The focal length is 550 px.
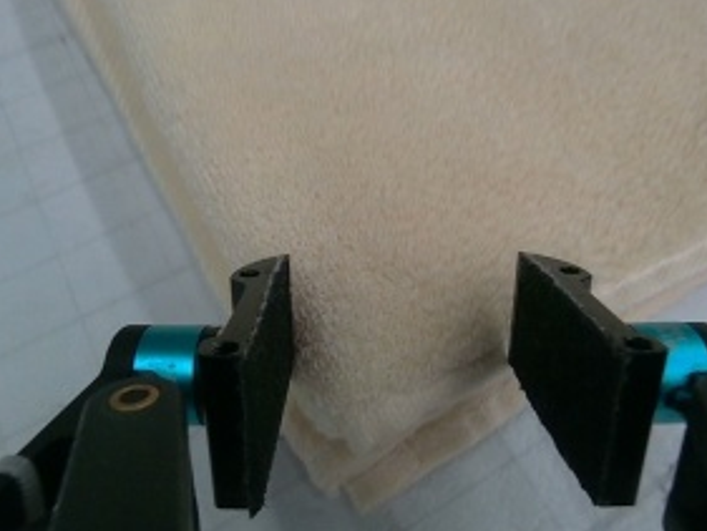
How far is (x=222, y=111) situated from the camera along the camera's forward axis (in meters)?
0.173

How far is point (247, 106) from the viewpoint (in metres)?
0.175

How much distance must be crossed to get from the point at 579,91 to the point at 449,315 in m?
0.096

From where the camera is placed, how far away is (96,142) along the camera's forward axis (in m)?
0.153

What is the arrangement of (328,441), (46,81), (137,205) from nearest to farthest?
(328,441)
(137,205)
(46,81)

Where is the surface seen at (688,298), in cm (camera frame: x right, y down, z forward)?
(7.8, 0.8, 12.8)

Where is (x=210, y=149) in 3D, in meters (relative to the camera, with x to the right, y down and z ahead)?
(-0.044, -0.035, 0.166)

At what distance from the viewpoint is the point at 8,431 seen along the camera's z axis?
11.5 cm

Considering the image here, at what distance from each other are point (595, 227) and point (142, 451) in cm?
13.7

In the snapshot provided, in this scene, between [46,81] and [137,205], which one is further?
[46,81]

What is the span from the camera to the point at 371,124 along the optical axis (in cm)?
17.4

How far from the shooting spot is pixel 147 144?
0.500 feet

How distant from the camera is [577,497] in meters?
0.114

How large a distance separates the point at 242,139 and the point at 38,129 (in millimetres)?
57

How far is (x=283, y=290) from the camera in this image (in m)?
0.120

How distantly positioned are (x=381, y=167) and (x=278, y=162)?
0.103 feet

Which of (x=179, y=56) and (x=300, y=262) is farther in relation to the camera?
(x=179, y=56)

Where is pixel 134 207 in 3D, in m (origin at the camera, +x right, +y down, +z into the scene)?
(-0.057, -0.015, 0.142)

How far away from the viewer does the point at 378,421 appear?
0.393 ft

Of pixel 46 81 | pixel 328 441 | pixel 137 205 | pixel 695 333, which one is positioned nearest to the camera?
pixel 695 333

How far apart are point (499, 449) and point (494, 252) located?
5.7cm

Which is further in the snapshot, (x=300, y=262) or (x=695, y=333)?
(x=300, y=262)

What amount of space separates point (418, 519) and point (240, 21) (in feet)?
0.534
